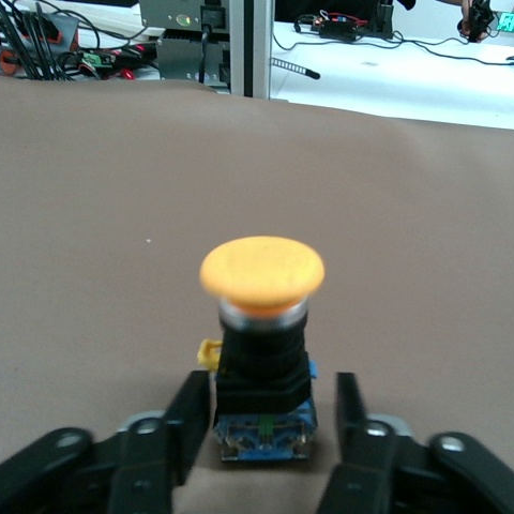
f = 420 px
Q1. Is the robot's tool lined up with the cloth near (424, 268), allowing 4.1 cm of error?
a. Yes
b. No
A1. b.

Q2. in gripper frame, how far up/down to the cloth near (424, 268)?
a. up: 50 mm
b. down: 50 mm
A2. a.

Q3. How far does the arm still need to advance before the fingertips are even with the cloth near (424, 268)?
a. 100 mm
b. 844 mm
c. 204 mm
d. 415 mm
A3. a.

